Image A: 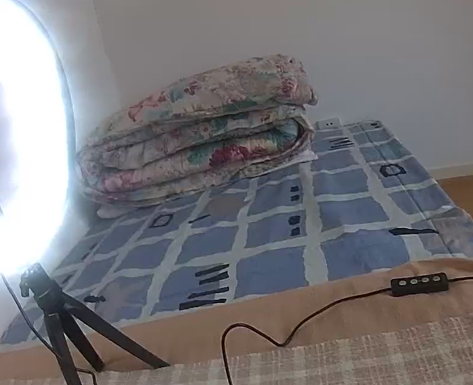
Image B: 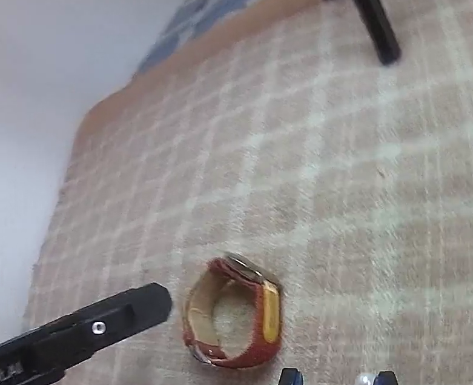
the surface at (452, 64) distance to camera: 0.2 m
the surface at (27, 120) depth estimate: 0.5 m
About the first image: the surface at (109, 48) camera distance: 1.5 m
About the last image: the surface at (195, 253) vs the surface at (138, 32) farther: The surface at (138, 32)
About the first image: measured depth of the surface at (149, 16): 1.4 m
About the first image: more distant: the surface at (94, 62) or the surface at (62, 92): The surface at (94, 62)
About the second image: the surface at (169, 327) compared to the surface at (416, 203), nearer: The surface at (416, 203)
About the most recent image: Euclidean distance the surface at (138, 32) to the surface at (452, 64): 0.7 m
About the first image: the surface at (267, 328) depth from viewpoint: 0.4 m
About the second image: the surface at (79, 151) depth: 0.6 m
